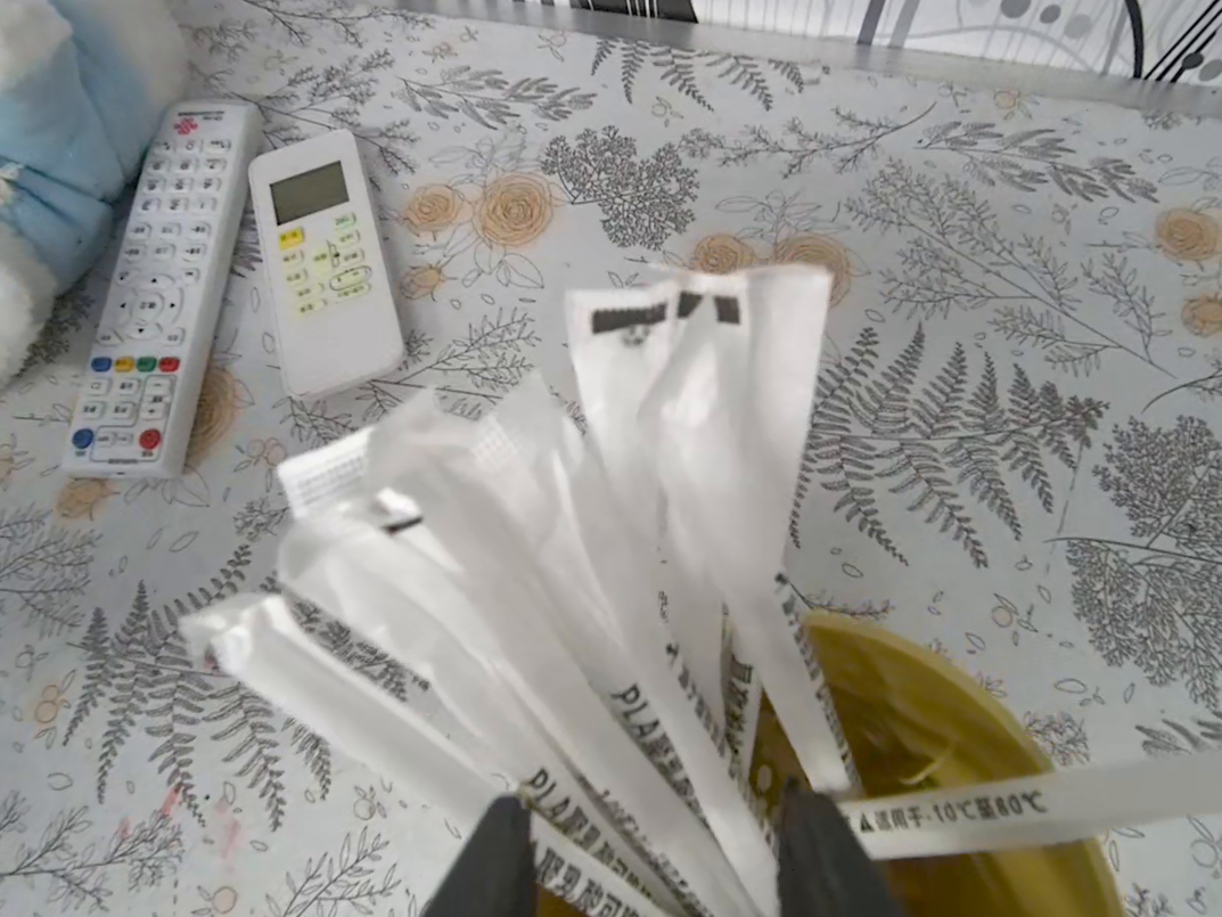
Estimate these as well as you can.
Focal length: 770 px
Compared with the right side of the image, does the left side show more or less of the long white remote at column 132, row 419? -> more
Suppose a toy car drives from the long white remote straight to the photo's right side. Does it have to cross the middle of the photo? -> yes
